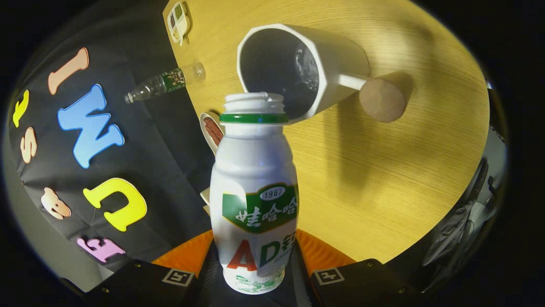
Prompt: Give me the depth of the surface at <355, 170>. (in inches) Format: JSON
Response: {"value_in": 9.7}

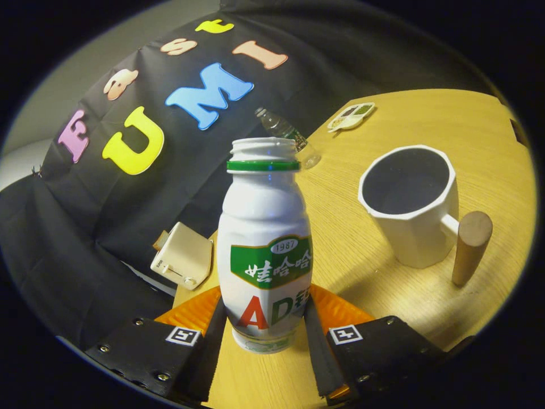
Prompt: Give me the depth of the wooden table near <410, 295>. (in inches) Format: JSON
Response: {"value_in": 4.9}

